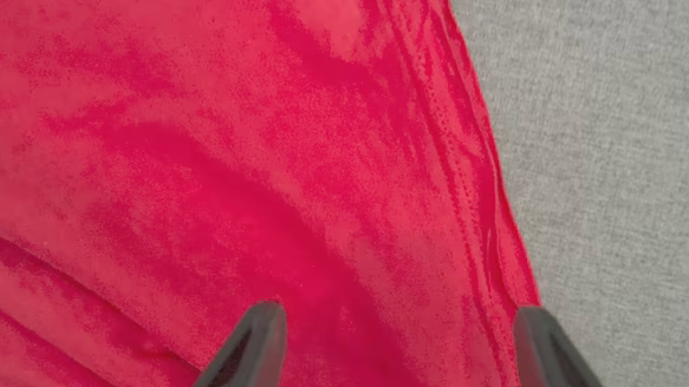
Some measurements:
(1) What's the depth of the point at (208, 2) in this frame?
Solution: ~19.9 cm
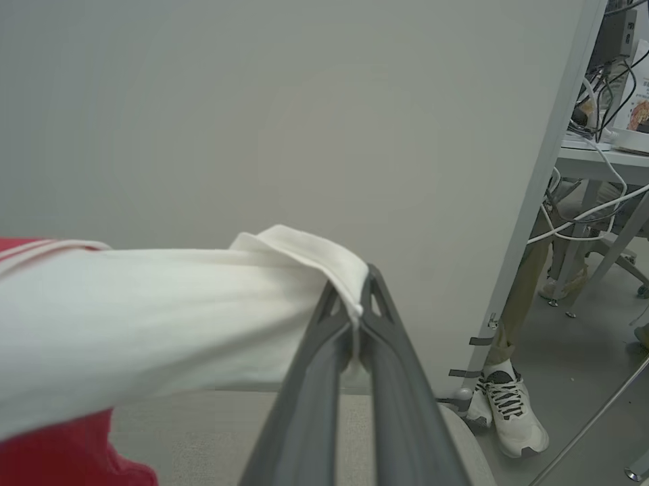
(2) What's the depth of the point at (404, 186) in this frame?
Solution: ~52.0 cm
